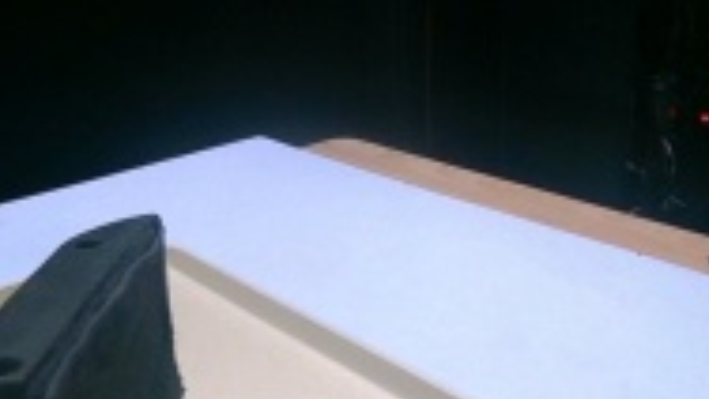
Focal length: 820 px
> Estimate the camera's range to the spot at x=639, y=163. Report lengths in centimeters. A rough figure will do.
193 cm
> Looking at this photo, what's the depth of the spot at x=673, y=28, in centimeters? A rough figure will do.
194 cm
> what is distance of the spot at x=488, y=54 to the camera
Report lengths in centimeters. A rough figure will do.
172 cm
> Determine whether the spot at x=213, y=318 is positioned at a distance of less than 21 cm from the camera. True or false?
false
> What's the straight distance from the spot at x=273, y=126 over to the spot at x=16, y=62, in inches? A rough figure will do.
19 in
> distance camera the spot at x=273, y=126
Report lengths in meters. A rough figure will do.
1.53 m
